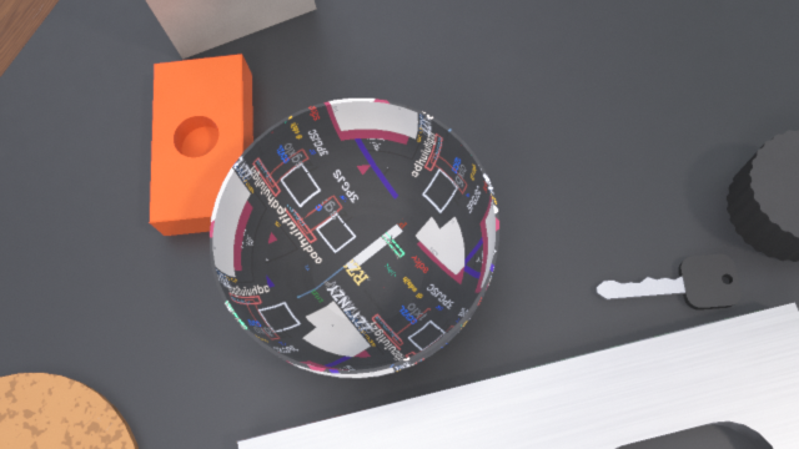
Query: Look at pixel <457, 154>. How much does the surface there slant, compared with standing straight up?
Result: 5°
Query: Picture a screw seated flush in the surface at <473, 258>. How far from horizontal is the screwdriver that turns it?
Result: 31°
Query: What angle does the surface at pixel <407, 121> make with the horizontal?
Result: 86°
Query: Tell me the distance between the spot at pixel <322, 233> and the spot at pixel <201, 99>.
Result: 0.074 m
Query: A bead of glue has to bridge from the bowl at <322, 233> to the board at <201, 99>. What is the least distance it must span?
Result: 0.010 m
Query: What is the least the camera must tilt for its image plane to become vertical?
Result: 70°
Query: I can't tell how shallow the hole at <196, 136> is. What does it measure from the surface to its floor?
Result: 0.010 m
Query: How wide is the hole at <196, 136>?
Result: 0.018 m
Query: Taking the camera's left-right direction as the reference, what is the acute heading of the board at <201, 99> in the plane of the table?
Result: 85°
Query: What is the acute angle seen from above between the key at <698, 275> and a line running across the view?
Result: 4°
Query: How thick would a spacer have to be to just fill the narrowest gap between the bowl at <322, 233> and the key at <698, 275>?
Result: 0.048 m
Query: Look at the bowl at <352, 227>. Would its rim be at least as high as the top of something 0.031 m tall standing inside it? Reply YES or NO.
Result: YES
